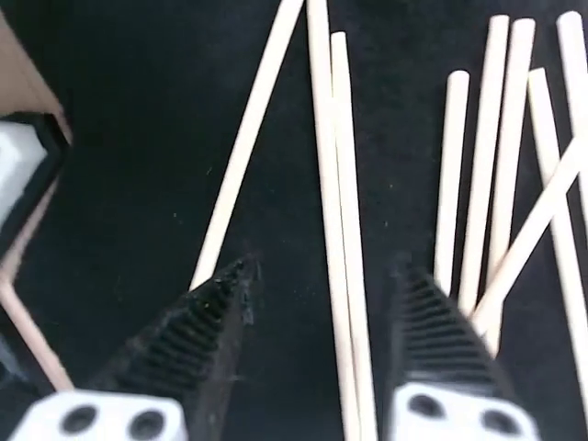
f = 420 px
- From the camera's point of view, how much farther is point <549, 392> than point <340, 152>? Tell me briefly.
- That's about 2.6 cm.
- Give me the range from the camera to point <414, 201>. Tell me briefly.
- Roughly 13.9 cm from the viewpoint.
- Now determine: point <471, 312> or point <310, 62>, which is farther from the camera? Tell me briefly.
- It's point <471, 312>.
